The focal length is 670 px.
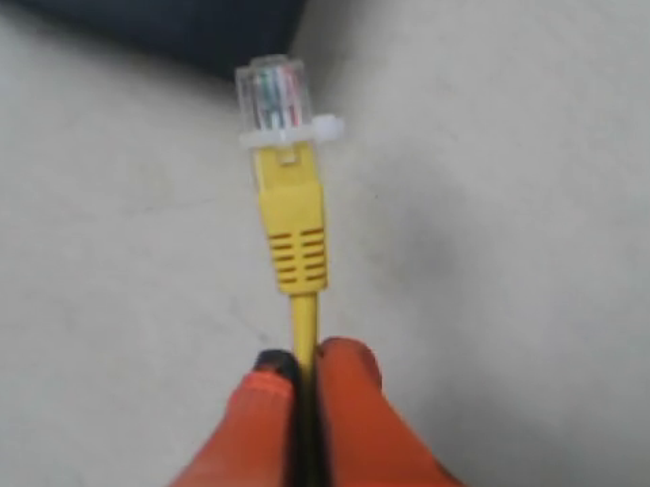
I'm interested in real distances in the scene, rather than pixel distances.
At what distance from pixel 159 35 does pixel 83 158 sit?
44 millimetres

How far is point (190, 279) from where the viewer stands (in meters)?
0.17

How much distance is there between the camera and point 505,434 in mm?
179

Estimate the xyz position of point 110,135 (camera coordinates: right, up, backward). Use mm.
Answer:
(-52, 26, -158)

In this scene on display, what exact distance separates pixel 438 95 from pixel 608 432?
0.10 meters

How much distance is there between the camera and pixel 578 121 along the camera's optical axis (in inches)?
6.37

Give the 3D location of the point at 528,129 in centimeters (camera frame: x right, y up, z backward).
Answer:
(4.9, 2.8, -16.2)

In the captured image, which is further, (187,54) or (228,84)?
(228,84)

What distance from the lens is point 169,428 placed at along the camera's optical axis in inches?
6.91

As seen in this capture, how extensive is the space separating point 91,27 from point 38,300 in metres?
0.07

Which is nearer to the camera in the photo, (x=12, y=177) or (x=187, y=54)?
(x=187, y=54)

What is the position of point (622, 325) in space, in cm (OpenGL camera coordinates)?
(7.5, -2.1, -17.4)

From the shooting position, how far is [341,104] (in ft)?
0.52

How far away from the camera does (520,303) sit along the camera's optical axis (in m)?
0.17

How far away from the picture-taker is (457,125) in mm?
161

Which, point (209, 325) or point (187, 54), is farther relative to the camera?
point (209, 325)

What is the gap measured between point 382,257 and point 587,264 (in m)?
0.05

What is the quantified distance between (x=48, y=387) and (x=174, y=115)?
0.08 m

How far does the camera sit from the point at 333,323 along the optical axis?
17.1 cm

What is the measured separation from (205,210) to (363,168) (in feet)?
0.13

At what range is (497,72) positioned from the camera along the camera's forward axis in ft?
0.52
